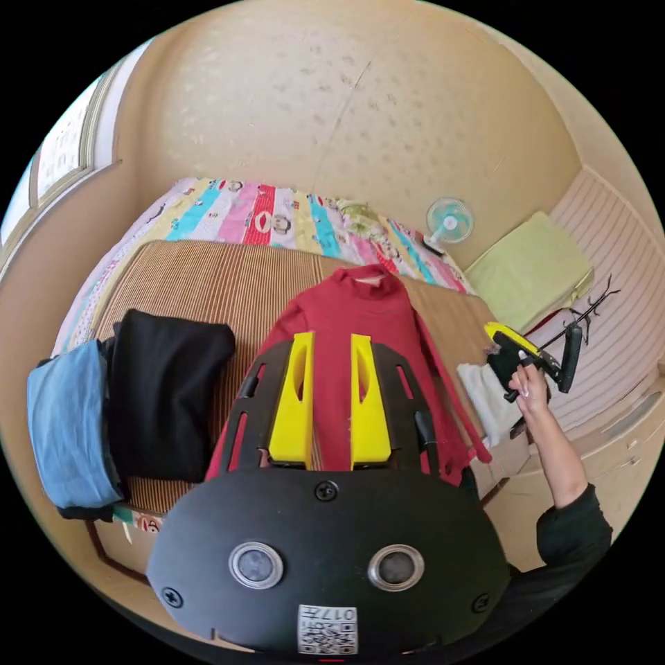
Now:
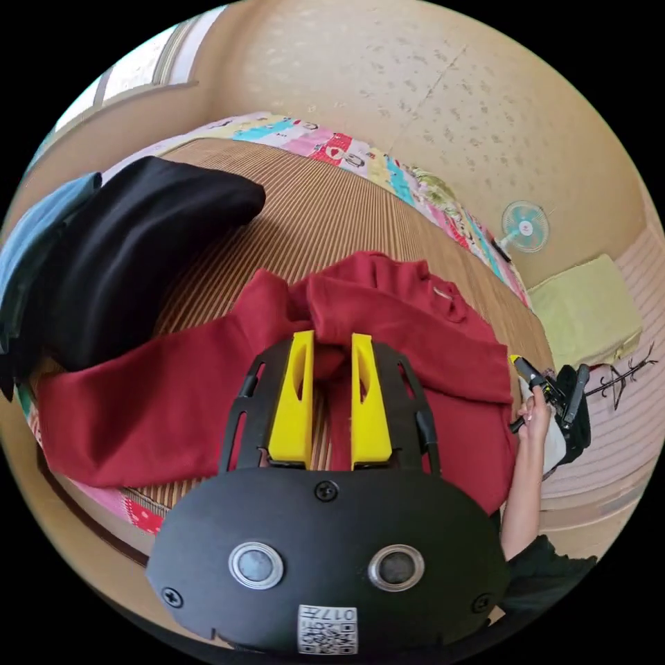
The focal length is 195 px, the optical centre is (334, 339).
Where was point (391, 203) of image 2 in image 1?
[319, 268]
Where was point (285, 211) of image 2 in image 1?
[245, 327]
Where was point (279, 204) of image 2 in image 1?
[238, 320]
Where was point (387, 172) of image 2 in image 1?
[312, 222]
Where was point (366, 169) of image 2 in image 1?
[293, 231]
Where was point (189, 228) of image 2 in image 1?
[207, 388]
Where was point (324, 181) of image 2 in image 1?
[262, 273]
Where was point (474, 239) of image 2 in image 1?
[402, 253]
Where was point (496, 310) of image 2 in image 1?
[427, 322]
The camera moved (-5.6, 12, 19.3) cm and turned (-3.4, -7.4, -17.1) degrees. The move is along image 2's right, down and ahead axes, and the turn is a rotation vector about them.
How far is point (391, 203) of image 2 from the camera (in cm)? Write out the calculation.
In image 1: (319, 268)
Lens distortion: too large to triangulate
Depth by eye ≈ 52.0 cm
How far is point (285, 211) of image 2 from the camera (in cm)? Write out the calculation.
In image 1: (245, 327)
Lens distortion: too large to triangulate
Depth by eye ≈ 31.7 cm
